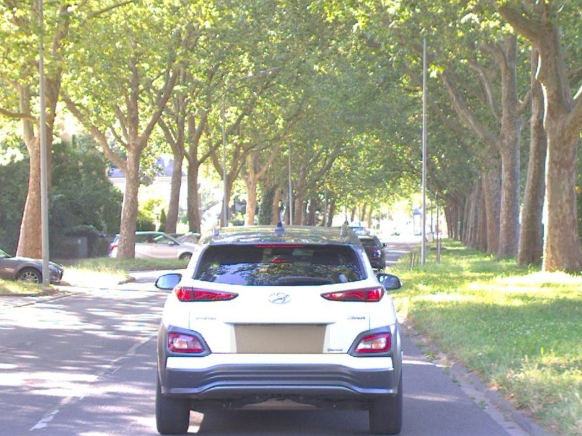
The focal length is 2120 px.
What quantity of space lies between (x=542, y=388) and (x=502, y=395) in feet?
3.81

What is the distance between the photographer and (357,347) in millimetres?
14611

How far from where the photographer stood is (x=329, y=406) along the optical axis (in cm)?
1495

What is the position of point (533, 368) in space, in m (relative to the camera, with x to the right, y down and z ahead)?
(2.37, 1.46, 20.72)

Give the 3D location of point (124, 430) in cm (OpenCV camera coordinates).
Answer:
(-126, 160, 1595)

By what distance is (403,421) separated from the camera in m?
15.0

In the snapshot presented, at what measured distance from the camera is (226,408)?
49.3 feet

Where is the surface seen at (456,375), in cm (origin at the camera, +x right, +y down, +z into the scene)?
(171, 162, 2194)

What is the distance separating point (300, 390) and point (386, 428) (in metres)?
0.85

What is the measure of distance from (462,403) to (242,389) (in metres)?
4.59

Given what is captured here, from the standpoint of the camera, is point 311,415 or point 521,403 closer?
point 311,415

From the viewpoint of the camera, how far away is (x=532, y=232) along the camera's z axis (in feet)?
256

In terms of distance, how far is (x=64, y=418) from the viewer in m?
17.1

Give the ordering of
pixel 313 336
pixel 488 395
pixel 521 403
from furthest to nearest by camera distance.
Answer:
pixel 488 395 > pixel 521 403 > pixel 313 336

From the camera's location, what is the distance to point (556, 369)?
67.2ft

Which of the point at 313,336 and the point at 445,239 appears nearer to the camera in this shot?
the point at 313,336

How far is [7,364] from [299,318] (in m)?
9.99

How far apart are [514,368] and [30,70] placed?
39368mm

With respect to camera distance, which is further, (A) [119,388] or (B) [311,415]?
(A) [119,388]

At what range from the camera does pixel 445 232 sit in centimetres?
7295

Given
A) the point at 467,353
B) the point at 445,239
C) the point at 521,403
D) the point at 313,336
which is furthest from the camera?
the point at 445,239

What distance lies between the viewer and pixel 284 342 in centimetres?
1455

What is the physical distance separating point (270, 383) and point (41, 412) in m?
3.85
